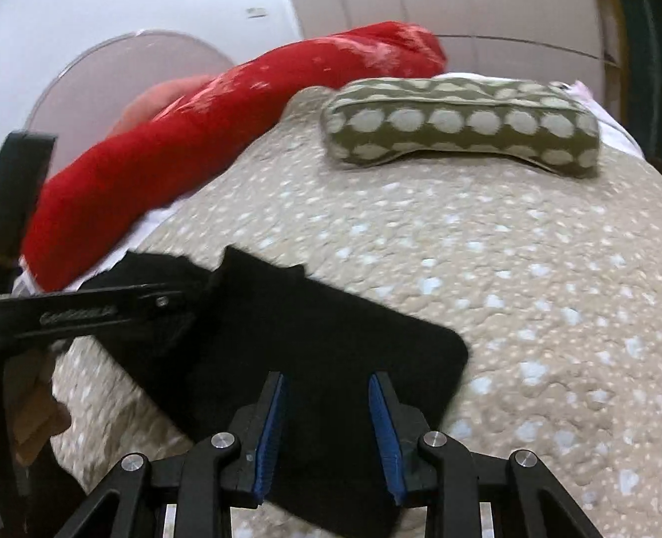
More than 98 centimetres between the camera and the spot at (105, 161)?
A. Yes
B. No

B. No

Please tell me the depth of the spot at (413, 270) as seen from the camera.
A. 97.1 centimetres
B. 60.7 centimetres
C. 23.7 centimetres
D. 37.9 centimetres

C. 23.7 centimetres

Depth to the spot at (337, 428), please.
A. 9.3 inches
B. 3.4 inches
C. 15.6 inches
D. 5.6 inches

D. 5.6 inches

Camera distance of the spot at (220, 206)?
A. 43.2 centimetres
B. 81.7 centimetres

A. 43.2 centimetres

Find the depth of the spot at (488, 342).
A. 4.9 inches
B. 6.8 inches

B. 6.8 inches

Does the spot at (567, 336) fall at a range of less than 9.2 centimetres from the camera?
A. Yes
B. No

B. No

